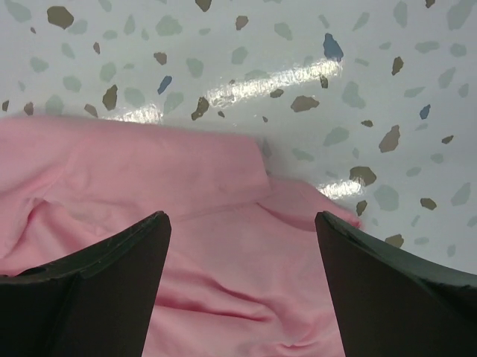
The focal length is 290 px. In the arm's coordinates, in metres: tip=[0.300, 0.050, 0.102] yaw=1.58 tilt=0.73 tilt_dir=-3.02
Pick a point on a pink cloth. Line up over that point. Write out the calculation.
Pink cloth: at (244, 293)
Going straight down, the gripper lands at: (252, 193)
Offset right in the picture ≈ -0.008 m
Offset up in the picture ≈ -0.094 m
Picture right, in the arm's axes = (cos(yaw), sin(yaw)) = (cos(1.58), sin(1.58)) = (-0.009, 1.000)
Picture up, in the arm's axes = (-sin(yaw), cos(yaw)) = (-1.000, -0.009)
Move = offset right * picture right + offset up * picture up = -0.008 * (-0.009, 1.000) + (-0.094) * (-1.000, -0.009) = (0.094, -0.007) m
Target = tip + move = (0.300, 0.050) + (0.094, -0.007) = (0.394, 0.043) m
Distance to move = sqrt(0.094^2 + (-0.007)^2) = 0.094 m
Lined up already (within 0.02 m)? 0.094 >= 0.02, so no
